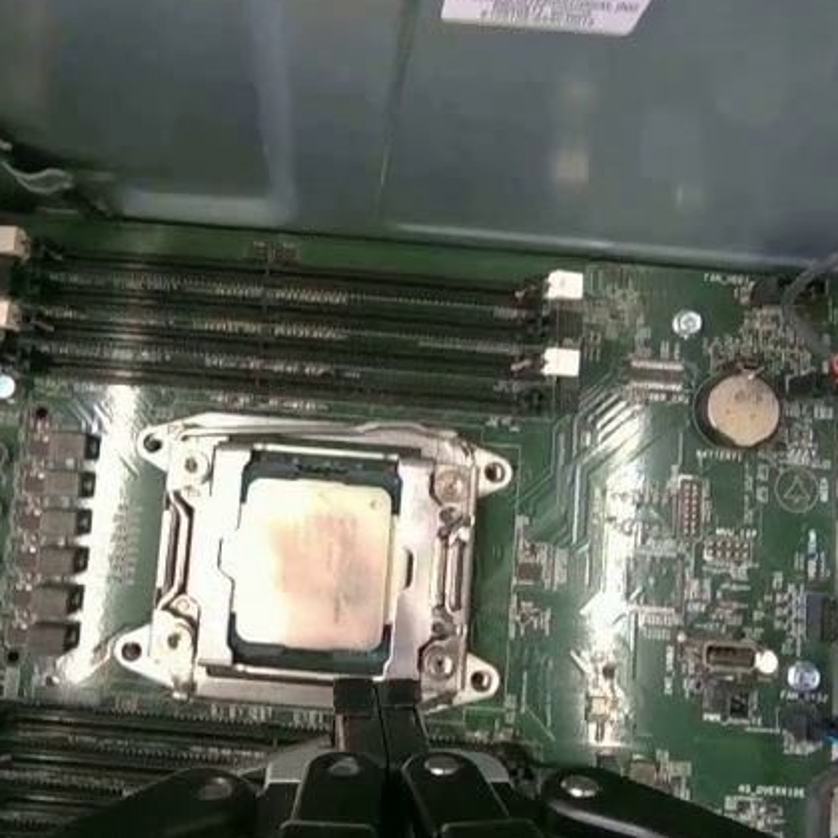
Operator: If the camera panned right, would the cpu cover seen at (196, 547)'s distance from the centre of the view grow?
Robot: Yes
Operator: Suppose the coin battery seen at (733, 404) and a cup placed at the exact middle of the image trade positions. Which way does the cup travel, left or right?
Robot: Right
